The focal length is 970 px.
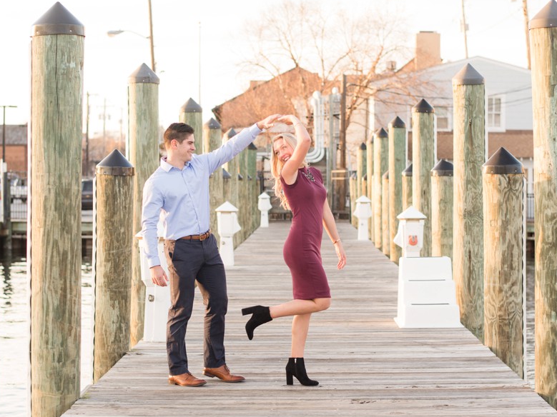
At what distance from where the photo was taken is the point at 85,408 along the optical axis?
5873 millimetres

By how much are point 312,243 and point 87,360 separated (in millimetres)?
9057

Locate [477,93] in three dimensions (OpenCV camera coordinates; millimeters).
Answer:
(1881, -1083, 9213)

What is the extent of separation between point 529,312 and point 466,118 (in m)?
11.1

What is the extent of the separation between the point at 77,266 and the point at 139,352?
6.46 ft

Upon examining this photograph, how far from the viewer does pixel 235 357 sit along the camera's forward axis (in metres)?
7.56

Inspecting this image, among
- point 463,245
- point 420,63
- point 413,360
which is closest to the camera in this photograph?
point 413,360

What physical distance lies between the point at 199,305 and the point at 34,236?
4989 mm

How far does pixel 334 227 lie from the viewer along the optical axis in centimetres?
669

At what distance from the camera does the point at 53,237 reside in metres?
5.70

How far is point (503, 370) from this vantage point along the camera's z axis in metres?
6.95

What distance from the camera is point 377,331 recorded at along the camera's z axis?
8804mm

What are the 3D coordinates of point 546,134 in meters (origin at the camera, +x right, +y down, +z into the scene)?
(1.74, -0.48, 6.34)

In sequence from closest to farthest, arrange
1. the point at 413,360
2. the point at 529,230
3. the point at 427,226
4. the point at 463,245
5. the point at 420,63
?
the point at 413,360 → the point at 463,245 → the point at 427,226 → the point at 529,230 → the point at 420,63

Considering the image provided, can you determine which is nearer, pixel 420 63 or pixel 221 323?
pixel 221 323

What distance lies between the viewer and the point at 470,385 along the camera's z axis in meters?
6.48

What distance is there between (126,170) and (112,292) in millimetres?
938

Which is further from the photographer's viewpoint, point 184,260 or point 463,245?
point 463,245

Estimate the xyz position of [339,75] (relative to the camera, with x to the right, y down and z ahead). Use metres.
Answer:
(2.94, -6.38, 46.59)

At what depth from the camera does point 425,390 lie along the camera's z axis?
20.8ft

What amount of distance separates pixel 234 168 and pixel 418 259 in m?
11.0

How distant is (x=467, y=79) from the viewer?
9.20 metres

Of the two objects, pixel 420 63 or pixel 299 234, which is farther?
pixel 420 63
